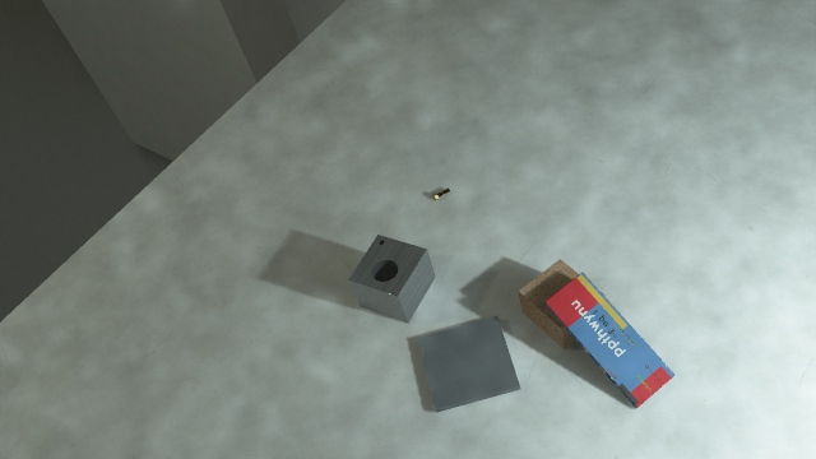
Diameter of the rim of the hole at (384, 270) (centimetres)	2.8
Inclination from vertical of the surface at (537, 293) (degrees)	90
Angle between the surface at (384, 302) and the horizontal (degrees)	90
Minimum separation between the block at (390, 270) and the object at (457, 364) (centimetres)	2.7
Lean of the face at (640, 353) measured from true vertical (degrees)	67
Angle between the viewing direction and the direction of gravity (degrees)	42
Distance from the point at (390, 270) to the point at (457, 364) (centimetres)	12.8
